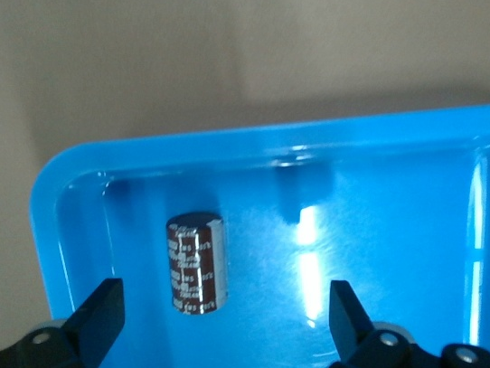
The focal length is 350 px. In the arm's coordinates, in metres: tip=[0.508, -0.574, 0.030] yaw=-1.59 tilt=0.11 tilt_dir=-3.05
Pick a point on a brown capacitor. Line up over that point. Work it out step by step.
Brown capacitor: pixel (197, 263)
Spot straight below the gripper: (228, 278)
Offset right in the image ≈ -0.014 m
Offset up in the image ≈ 0.014 m
Image right, in the arm's axes = (cos(yaw), sin(yaw)) = (cos(-1.59), sin(-1.59)) = (-0.019, -1.000)
Image up, in the arm's axes = (-sin(yaw), cos(yaw)) = (1.000, -0.019)
Move = offset right × image right + offset up × image up = -0.014 × (-0.019, -1.000) + 0.014 × (1.000, -0.019) = (0.014, 0.014) m
New position = tip + move = (0.508, -0.574) + (0.014, 0.014) = (0.522, -0.560) m
Distance to move = √(0.014² + 0.014²) = 0.01980 m
Lined up before the move (within 0.02 m)? 0.01980 < 0.02, so yes
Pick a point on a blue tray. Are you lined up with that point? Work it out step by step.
Blue tray: pixel (409, 207)
Spot straight below the gripper: (228, 278)
Offset right in the image ≈ 0.101 m
Offset up in the image ≈ 0.030 m
Image right, in the arm's axes = (cos(yaw), sin(yaw)) = (cos(-1.59), sin(-1.59)) = (-0.019, -1.000)
Image up, in the arm's axes = (-sin(yaw), cos(yaw)) = (1.000, -0.019)
Move = offset right × image right + offset up × image up = 0.101 × (-0.019, -1.000) + 0.030 × (1.000, -0.019) = (0.028, -0.102) m
New position = tip + move = (0.508, -0.574) + (0.028, -0.102) = (0.536, -0.676) m
Distance to move = √(0.028² + (-0.102)²) = 0.106 m
Lined up (within 0.02 m)? 0.106 ≥ 0.02, so no
